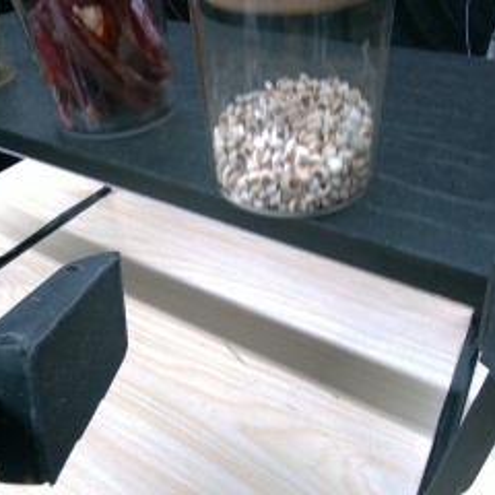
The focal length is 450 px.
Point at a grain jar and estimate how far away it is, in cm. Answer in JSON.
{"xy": [293, 114], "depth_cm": 13.8}
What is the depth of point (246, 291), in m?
0.432
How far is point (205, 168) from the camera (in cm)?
19.1
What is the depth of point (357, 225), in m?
0.157
